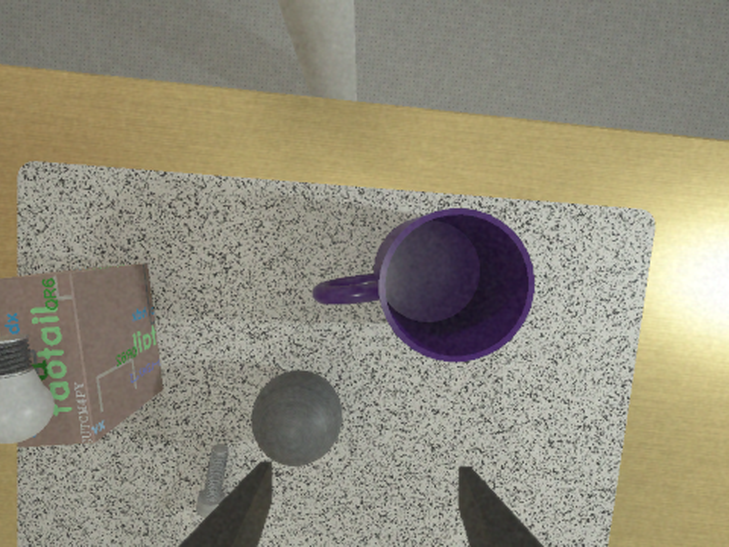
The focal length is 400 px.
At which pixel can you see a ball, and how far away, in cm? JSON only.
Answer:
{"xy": [296, 418], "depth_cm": 22.5}

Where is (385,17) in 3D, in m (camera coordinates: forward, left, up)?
(0.887, -0.042, 0.563)

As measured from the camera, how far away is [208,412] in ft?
0.918

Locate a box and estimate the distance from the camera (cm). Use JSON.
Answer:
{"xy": [85, 345], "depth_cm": 20.3}

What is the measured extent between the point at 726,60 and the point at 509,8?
491mm

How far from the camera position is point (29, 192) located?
10.39 inches

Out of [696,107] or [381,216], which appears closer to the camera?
[381,216]

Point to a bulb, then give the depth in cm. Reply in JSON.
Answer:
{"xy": [12, 392], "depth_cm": 17.8}

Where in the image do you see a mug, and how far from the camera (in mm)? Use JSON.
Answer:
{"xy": [445, 284], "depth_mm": 270}

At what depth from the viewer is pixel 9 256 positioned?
0.268m

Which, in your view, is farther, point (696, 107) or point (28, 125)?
point (696, 107)

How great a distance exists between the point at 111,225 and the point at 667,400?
40.0cm

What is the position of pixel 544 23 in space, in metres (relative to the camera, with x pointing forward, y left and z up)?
(0.893, -0.391, 0.548)

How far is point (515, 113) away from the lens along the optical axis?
35.84 inches

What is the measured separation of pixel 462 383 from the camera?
0.920ft

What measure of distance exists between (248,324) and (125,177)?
12.8 cm

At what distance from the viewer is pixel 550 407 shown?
283 millimetres

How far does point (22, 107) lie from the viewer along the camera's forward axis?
0.850 feet

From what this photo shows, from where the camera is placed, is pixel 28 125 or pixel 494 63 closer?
pixel 28 125

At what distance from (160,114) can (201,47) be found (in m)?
0.777

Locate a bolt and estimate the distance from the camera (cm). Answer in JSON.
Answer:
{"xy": [213, 480], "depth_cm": 26.9}

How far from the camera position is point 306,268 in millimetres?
271
